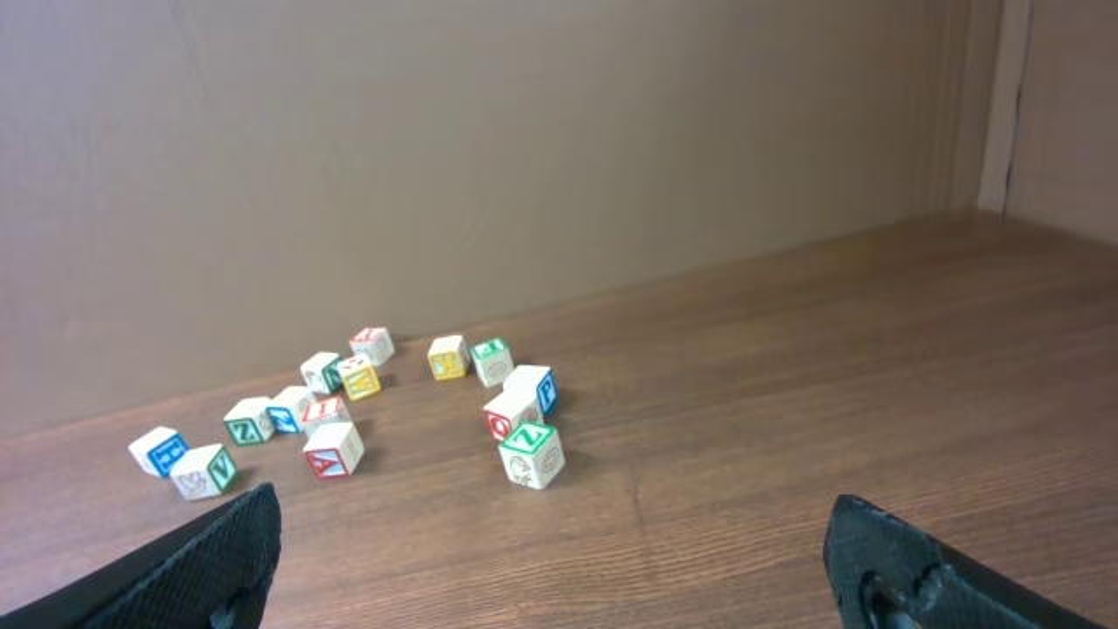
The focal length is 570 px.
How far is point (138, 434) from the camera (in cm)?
57.7
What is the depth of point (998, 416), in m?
0.35
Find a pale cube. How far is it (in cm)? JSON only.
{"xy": [533, 460], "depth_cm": 37.1}
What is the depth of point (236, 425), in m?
0.50
